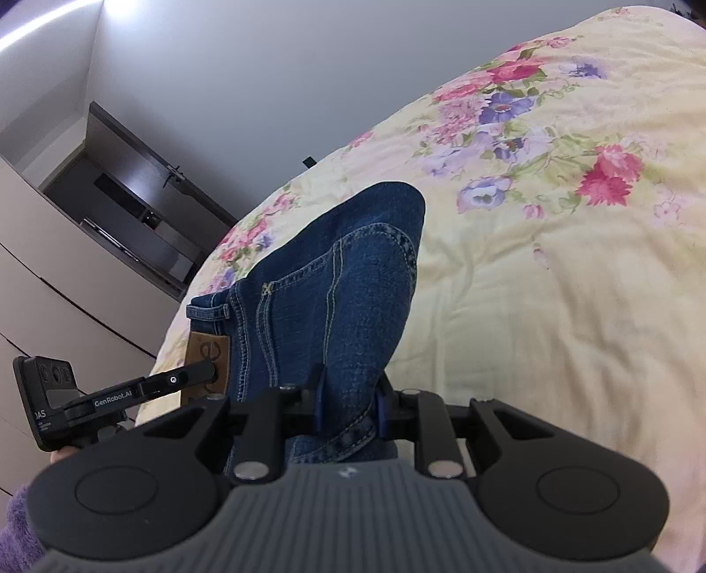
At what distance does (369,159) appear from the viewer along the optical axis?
27.25 inches

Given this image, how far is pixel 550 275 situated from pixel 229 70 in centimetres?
211.0

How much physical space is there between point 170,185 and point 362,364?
8.360ft

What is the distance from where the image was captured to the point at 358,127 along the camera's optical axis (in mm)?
1791

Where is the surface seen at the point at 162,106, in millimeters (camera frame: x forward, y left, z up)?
(1831, 1364, 1384)

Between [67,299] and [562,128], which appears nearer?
[562,128]

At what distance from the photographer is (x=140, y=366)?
1648 millimetres

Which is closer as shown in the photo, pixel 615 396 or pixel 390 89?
pixel 615 396

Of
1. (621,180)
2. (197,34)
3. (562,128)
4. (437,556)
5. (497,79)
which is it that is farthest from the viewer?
(197,34)

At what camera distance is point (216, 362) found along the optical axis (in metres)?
0.265

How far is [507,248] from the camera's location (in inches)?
12.56

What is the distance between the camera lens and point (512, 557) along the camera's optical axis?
3.2cm

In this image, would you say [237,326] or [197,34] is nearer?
[237,326]

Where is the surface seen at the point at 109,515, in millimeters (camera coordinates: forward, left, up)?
(35, 41, -38)

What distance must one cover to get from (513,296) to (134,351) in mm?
2001

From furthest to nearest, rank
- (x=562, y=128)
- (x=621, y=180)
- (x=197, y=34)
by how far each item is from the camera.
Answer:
(x=197, y=34)
(x=562, y=128)
(x=621, y=180)

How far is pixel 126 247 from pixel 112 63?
8.949ft

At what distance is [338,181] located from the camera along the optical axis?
29.12 inches

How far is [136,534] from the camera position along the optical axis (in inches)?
1.32

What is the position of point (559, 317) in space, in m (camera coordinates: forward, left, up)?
(0.242, -0.179, -0.018)

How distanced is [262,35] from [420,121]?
1.476m

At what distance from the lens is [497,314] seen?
0.292 meters

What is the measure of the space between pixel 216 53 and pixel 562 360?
7.260ft
